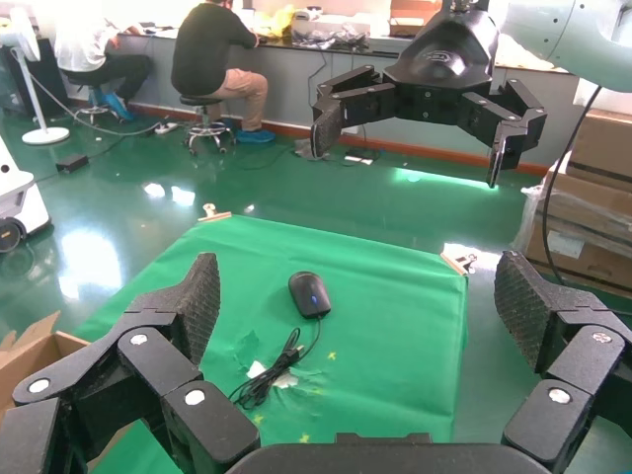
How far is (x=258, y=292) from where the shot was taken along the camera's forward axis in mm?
906

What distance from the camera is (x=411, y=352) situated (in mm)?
772

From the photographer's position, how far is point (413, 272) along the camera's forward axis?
98.3 cm

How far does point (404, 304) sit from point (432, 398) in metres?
0.233

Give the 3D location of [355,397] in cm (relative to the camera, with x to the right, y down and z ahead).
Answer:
(6.3, 25.7, 68.1)

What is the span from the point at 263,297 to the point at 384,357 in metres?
0.283

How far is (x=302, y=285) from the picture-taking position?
2.904 feet

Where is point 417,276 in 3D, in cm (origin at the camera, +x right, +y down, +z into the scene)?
(23.0, 8.9, 96.8)

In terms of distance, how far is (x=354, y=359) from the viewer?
29.69 inches

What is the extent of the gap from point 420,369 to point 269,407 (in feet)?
0.870

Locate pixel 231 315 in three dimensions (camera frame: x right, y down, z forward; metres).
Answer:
(-0.164, 0.154, 0.844)

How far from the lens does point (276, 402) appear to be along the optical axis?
2.203ft

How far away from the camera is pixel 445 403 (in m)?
0.674

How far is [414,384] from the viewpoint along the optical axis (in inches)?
27.83

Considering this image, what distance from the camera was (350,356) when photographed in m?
0.757
